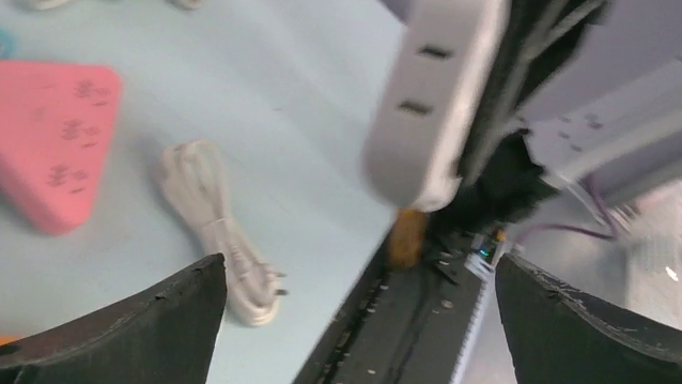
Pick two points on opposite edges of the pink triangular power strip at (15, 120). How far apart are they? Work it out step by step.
Actual span ≈ 10.3 cm
Edge pixels: (10, 199), (19, 61)
Span in pixels = sqrt((19 - 10)^2 + (199 - 61)^2) = 138 px
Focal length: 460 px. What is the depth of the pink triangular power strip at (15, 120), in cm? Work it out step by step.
Distance = focal length * actual span / span in pixels = 460 * 10.3 / 138 = 34.3 cm
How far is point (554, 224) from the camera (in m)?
0.730
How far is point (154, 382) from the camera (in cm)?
9.7
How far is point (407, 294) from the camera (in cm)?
50.8
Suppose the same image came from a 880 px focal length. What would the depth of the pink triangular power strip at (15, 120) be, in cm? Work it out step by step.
Distance = focal length * actual span / span in pixels = 880 * 10.3 / 138 = 65.7 cm
